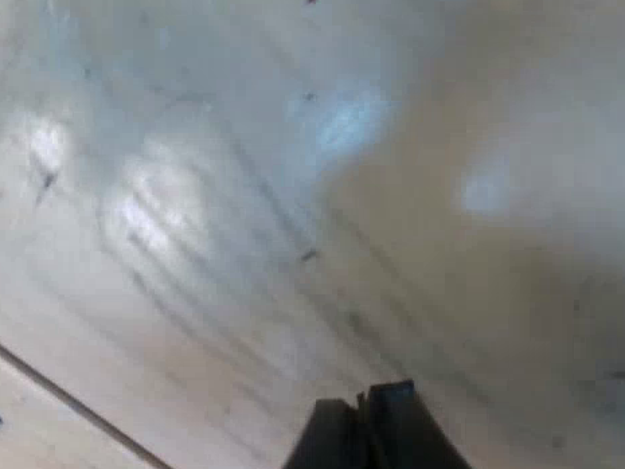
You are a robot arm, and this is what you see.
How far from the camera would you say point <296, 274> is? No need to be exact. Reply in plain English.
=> Along the camera's viewing axis, point <296, 274> is 8 in out.
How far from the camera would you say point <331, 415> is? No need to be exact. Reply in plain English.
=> Along the camera's viewing axis, point <331, 415> is 4 in out.
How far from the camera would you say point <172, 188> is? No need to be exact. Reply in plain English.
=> Along the camera's viewing axis, point <172, 188> is 8 in out.
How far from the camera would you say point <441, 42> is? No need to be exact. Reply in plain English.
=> Along the camera's viewing axis, point <441, 42> is 8 in out.
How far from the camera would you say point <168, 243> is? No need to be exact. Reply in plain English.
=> Along the camera's viewing axis, point <168, 243> is 8 in out.
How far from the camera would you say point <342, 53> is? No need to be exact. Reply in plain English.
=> Along the camera's viewing axis, point <342, 53> is 8 in out.
